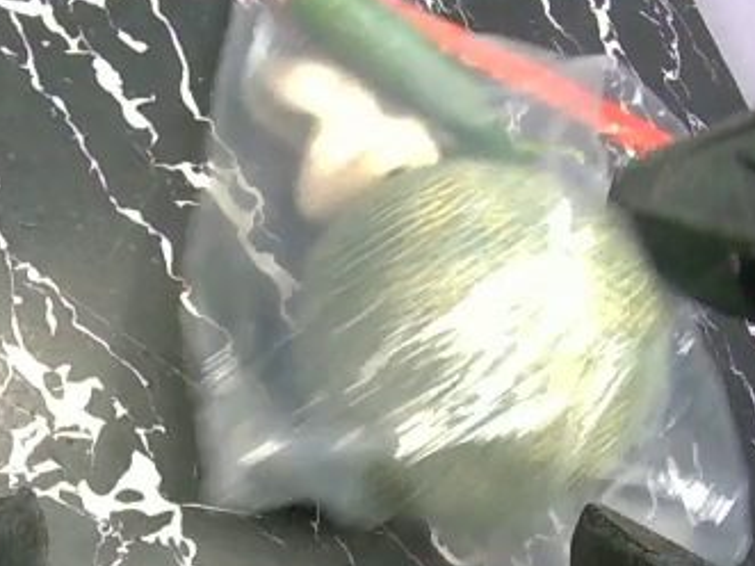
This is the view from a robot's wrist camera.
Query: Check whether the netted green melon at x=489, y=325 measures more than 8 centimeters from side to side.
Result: Yes
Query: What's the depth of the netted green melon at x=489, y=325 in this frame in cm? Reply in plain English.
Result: In this image, the depth of the netted green melon at x=489, y=325 is roughly 24.6 centimeters.
